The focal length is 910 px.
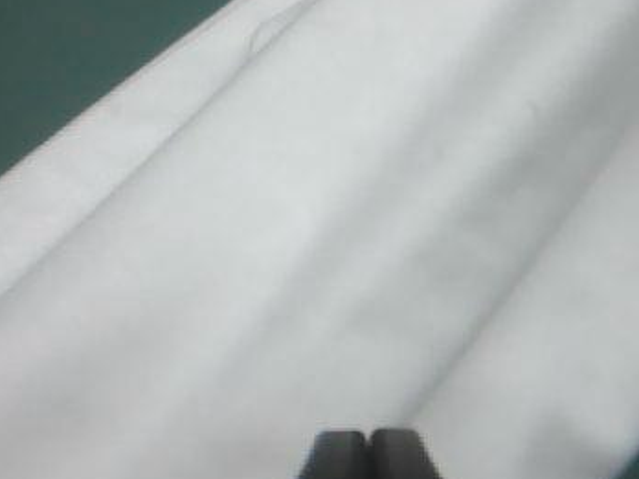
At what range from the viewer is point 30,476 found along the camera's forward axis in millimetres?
182

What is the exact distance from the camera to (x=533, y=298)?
204mm

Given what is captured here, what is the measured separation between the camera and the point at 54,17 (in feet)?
0.71

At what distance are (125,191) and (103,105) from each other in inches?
0.91

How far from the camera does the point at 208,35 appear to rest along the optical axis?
215mm

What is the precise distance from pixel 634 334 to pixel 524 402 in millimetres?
30

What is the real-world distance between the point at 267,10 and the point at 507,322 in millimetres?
93

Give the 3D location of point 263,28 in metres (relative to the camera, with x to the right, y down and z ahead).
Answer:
(-0.013, -0.050, 0.215)

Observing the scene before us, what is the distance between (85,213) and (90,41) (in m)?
0.04

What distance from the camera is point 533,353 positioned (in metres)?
0.20

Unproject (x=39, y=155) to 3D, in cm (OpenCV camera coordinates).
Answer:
(-6.2, -1.9, 20.5)

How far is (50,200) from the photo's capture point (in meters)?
0.20

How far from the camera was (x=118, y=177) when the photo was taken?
20.5 centimetres

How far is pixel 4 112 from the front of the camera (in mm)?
209

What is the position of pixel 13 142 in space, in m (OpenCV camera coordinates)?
(-0.068, -0.022, 0.207)

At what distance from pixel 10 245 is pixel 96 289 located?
24mm

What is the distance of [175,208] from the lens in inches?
7.74

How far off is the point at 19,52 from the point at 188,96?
0.129 ft
